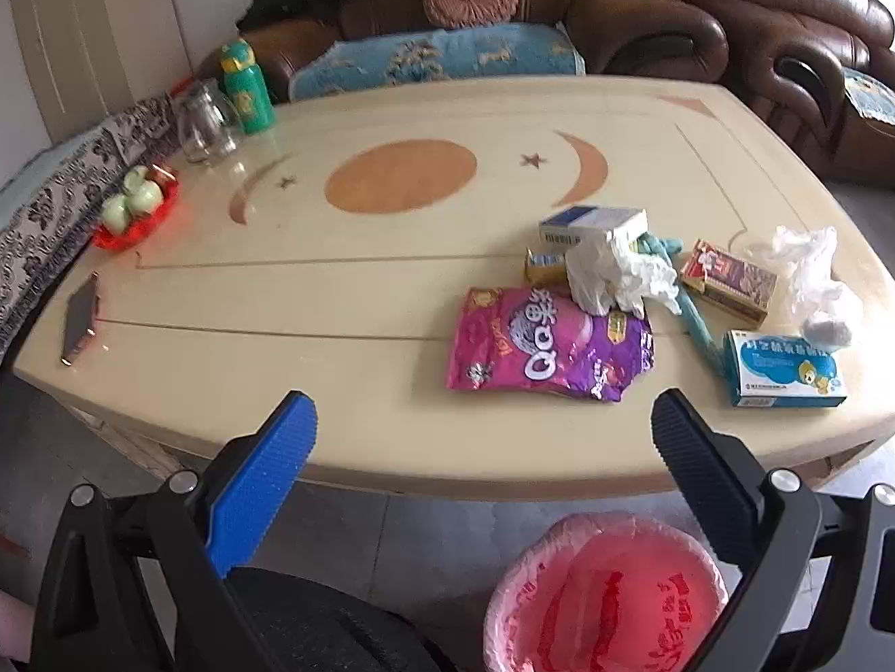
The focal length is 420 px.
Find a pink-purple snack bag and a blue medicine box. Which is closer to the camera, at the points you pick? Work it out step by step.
Pink-purple snack bag: pixel (548, 351), depth ≈ 30.0 cm
Blue medicine box: pixel (787, 377), depth ≈ 25.4 cm
Depths: 25.4 < 30.0
Closer: blue medicine box
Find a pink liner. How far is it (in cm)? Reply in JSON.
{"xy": [606, 606], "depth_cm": 47.5}
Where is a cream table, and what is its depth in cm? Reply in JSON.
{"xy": [365, 307], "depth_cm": 37.5}
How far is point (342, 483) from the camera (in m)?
0.275
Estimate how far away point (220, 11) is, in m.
1.704
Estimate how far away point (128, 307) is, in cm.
40.5
